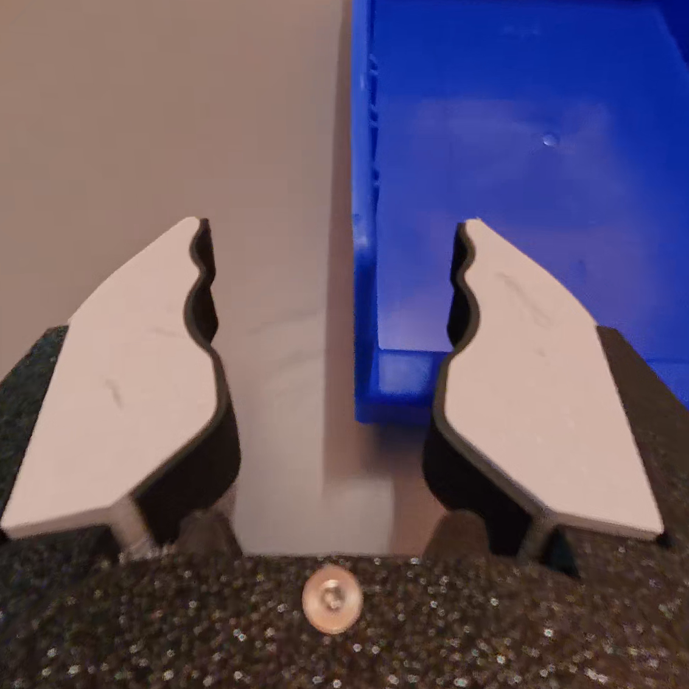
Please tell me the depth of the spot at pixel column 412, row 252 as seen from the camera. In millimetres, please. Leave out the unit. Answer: 211
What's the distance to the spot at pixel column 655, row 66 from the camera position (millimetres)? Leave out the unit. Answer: 263
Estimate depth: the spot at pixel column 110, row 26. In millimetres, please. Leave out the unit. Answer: 261
